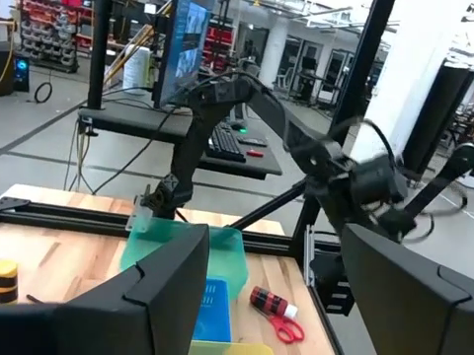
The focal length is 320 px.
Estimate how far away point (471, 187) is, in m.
5.093
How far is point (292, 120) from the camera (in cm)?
53.9
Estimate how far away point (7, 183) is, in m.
2.417
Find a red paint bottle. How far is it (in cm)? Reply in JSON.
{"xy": [267, 301], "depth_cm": 65.4}
